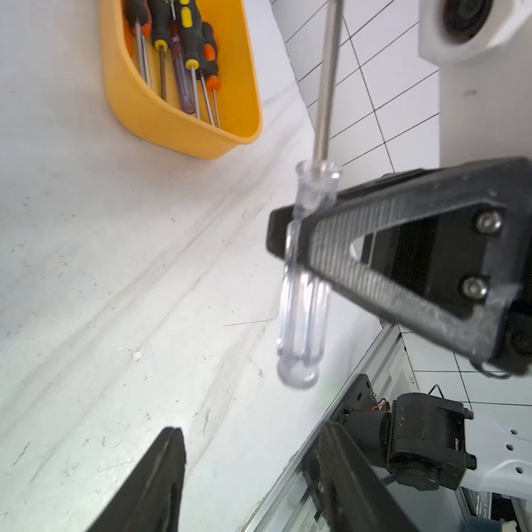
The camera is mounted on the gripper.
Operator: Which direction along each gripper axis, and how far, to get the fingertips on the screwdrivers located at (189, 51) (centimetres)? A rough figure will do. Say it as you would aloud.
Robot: Six centimetres left, fourteen centimetres up, thirty-three centimetres forward.
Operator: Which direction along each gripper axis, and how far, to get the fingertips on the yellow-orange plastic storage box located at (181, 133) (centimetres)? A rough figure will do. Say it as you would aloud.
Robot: Six centimetres left, seven centimetres up, twenty-five centimetres forward.
